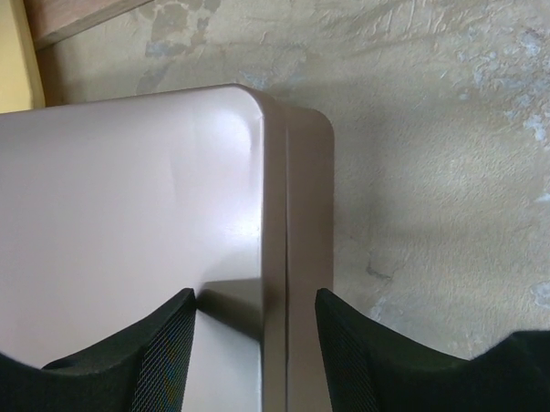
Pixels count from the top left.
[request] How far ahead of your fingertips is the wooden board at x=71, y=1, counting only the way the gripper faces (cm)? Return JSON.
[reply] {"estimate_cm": 19.5}
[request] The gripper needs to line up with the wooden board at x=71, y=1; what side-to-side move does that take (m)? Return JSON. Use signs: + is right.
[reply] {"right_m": -0.121}
